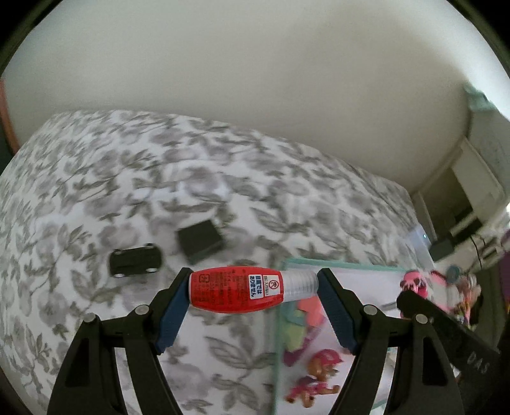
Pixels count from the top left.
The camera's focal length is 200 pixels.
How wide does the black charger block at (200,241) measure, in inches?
2 inches

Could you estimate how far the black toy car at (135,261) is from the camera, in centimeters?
20 centimeters

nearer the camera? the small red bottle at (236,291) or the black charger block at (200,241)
the small red bottle

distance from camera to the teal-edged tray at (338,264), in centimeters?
25 centimeters

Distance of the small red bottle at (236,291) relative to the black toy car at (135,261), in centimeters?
16 centimeters

